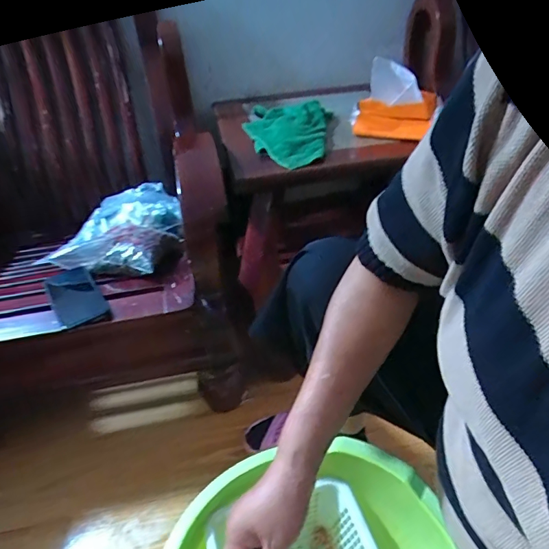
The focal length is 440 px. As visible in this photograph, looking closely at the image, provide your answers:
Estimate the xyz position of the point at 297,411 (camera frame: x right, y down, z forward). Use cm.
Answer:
(2.2, 13.3, 42.6)

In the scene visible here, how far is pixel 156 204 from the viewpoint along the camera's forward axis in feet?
3.19

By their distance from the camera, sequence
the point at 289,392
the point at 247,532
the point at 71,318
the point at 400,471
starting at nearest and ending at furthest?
1. the point at 247,532
2. the point at 400,471
3. the point at 71,318
4. the point at 289,392

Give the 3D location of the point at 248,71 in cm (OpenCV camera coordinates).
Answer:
(-6.3, -49.8, 107.6)

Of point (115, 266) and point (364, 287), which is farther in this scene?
point (115, 266)

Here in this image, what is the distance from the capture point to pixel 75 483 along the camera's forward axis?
0.84 m

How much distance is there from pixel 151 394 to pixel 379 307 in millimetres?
720

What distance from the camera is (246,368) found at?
2.953 ft

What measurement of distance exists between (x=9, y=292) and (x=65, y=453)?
344 millimetres

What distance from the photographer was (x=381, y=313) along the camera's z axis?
0.44 m

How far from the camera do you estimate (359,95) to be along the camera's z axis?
1073 mm

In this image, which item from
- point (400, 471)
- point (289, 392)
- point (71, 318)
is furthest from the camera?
point (289, 392)

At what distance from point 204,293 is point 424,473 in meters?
0.52

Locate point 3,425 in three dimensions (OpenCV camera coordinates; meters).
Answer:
(-0.535, 0.298, 0.869)

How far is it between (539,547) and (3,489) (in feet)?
3.12

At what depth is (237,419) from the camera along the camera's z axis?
0.93 metres

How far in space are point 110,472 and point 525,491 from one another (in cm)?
81.5

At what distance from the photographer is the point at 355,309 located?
43.4 cm

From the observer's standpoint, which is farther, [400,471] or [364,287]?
[400,471]

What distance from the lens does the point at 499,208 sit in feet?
0.84

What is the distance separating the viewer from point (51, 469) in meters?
0.87

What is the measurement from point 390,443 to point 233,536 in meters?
0.51

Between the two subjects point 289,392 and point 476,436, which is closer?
point 476,436
